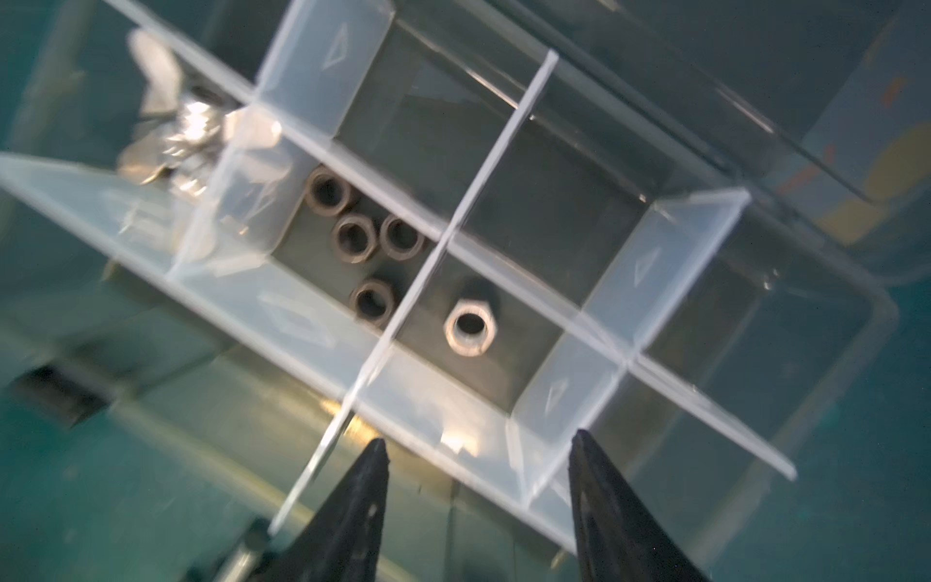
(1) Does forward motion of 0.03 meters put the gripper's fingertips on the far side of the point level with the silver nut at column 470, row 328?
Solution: No.
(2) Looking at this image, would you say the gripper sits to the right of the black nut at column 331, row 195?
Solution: Yes.
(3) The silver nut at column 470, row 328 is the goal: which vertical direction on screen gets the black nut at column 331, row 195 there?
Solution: Down.
